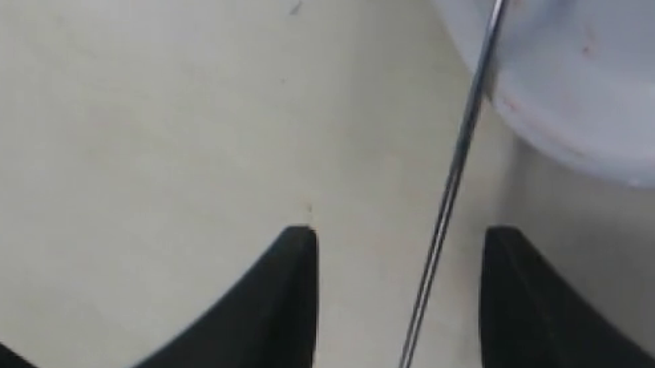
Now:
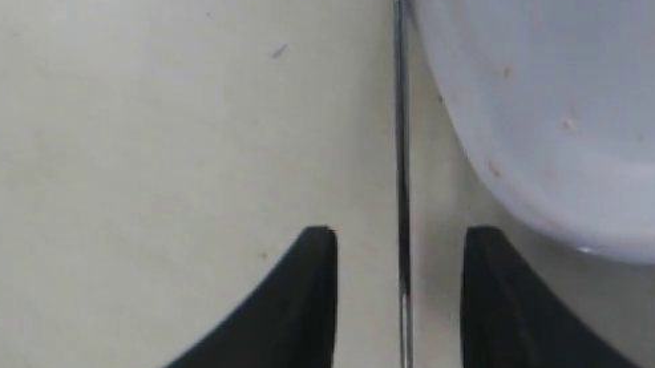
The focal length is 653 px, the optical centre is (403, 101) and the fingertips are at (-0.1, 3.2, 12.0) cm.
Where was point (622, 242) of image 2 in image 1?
[649, 166]
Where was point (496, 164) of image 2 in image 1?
[511, 98]
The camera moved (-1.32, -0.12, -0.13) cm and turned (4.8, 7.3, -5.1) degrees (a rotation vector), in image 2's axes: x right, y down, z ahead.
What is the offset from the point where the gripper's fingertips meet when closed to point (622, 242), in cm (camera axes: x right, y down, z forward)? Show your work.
Same point in image 1: (649, 166)
Lens distortion: small
Without the rotation = (649, 166) rotated by (-4.8, -7.3, 5.1) degrees = (552, 236)
Shift in x = 552 - 622 = -70 px
Pixels from centre = 552 - 403 = 149 px
Depth = (focal length * move right - pixels from centre * move ahead) / shift = (653 * (-1.32) - 149 * (-0.13)) / (-70) = (-861.96 - (-19.37)) / (-70) = -842.59 / (-70) = 12.0 cm
Right of the camera = (x - centre x) * depth / focal length = (622 - 403) * 12.0 / 653 = 4.0 cm
Down from the camera = (y - centre y) * depth / focal length = (242 - 101) * 12.0 / 653 = 2.6 cm
Offset = (right, down, depth) - fingertips = (4.0, 2.6, 12.0) - (-0.1, 3.2, 12.0) = (4.1, -0.6, 0.0) cm
If I closed now, would that point be between the fingertips? maybe
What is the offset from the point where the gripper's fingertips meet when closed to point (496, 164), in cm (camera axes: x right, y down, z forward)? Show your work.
Same point in image 1: (511, 98)
Lens distortion: small
Without the rotation = (511, 98) rotated by (-4.8, -7.3, 5.1) degrees = (425, 158)
Shift in x = 425 - 496 = -71 px
Pixels from centre = 425 - 403 = 22 px
Depth = (focal length * move right - pixels from centre * move ahead) / shift = (653 * (-1.32) - 22 * (-0.13)) / (-71) = (-861.96 - (-2.86)) / (-71) = -859.1 / (-71) = 12.1 cm
Right of the camera = (x - centre x) * depth / focal length = (496 - 403) * 12.1 / 653 = 1.7 cm
Down from the camera = (y - centre y) * depth / focal length = (164 - 101) * 12.1 / 653 = 1.2 cm
Offset = (right, down, depth) - fingertips = (1.7, 1.2, 12.1) - (-0.1, 3.2, 12.0) = (1.8, -2.0, 0.1) cm
If I closed now, would that point be between the fingertips? no
